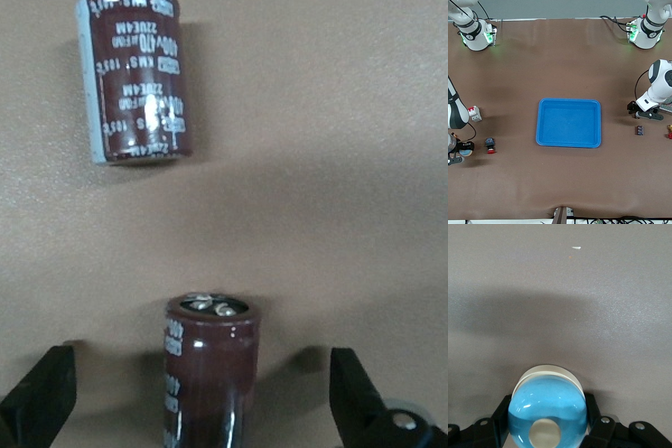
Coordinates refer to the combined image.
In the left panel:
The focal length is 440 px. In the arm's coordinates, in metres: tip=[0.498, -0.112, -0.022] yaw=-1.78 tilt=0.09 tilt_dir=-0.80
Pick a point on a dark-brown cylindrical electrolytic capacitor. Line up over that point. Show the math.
Dark-brown cylindrical electrolytic capacitor: pixel (206, 405)
Where the gripper would land: (202, 371)
Error right in the picture: about 0.003 m
Error up in the picture: about 0.007 m (measured in the arm's xy plane; from this camera angle, the point appears below the landing spot)
Picture right, in the arm's axes = (cos(yaw), sin(yaw)) = (cos(-1.78), sin(-1.78)) = (-0.208, -0.978)
Picture up, in the arm's axes = (-sin(yaw), cos(yaw)) = (0.978, -0.208)
Move = error right * picture right + error up * picture up = 0.003 * (-0.208, -0.978) + 0.007 * (0.978, -0.208) = (0.006, -0.004) m
Target = tip + move = (0.498, -0.112) + (0.006, -0.004) = (0.504, -0.116) m
Length of the move = sqrt(0.006^2 + (-0.004)^2) = 0.007 m
Lined up before the move (within 0.02 m)? 0.007 < 0.02, so yes
